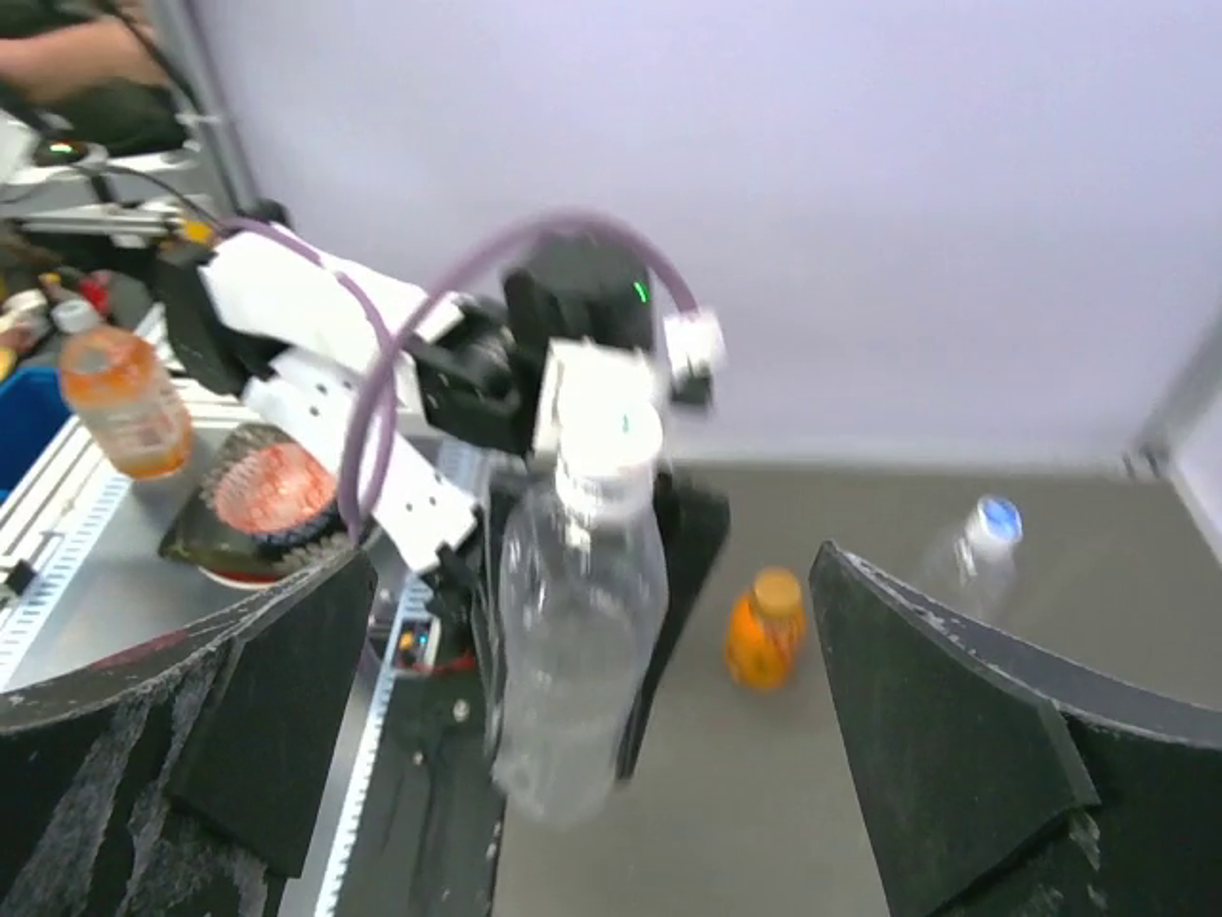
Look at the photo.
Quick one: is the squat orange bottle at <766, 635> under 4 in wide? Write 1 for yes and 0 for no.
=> 1
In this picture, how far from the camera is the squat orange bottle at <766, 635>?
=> ~24 in
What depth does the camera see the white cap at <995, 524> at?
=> ~21 in
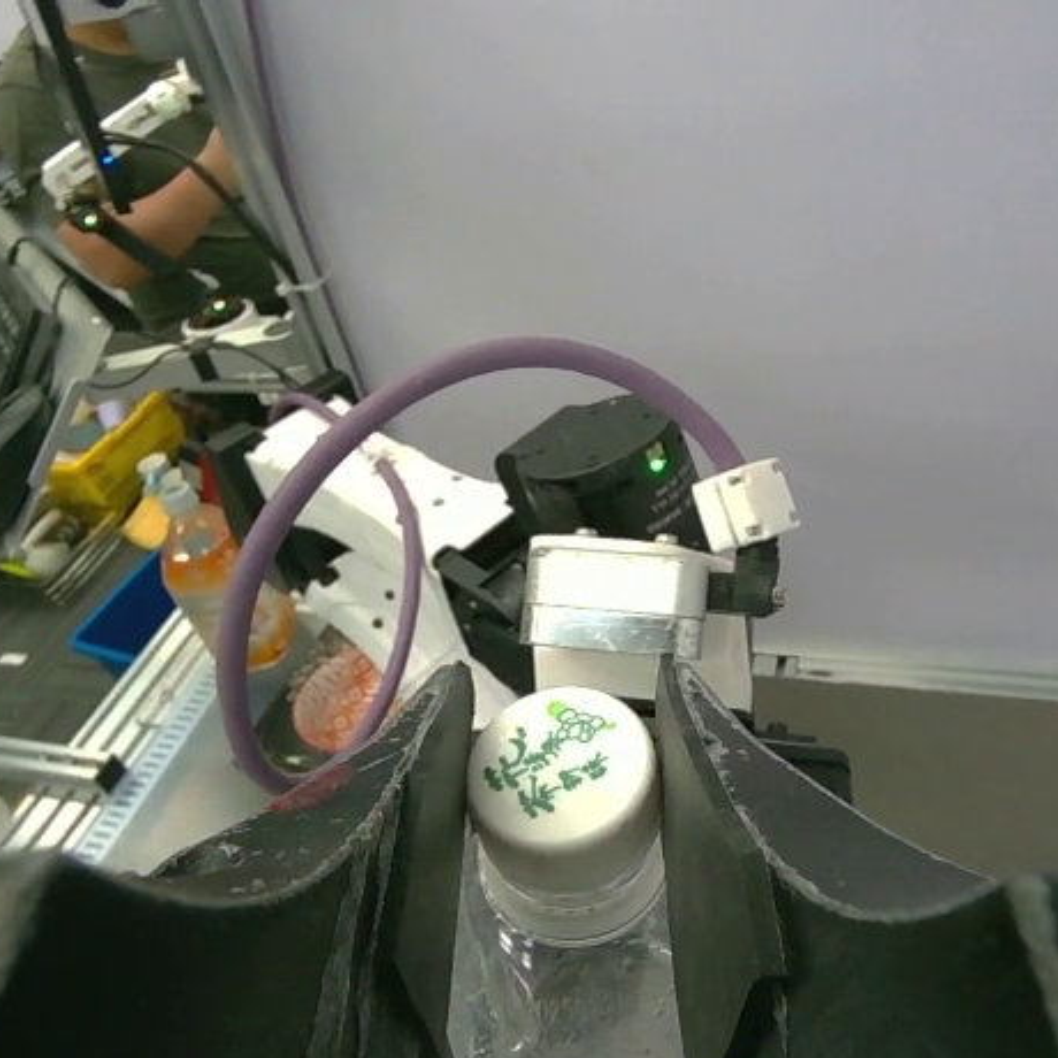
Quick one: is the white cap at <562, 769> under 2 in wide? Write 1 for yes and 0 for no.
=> 1
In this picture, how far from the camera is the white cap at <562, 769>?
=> ~5 in
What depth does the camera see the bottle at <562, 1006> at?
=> ~6 in
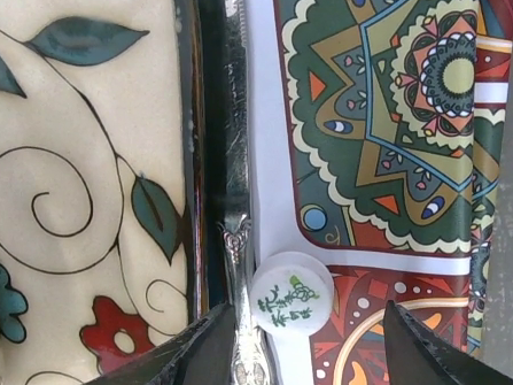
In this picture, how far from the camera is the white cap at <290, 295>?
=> ~6 in
